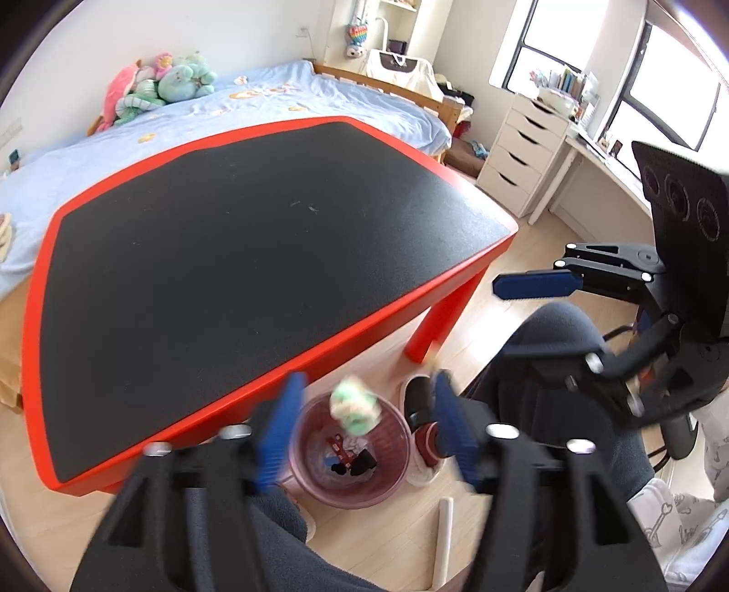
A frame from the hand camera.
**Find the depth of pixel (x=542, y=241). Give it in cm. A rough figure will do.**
136 cm

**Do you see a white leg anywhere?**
Yes

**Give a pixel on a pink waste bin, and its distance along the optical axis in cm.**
(x=314, y=487), 38 cm

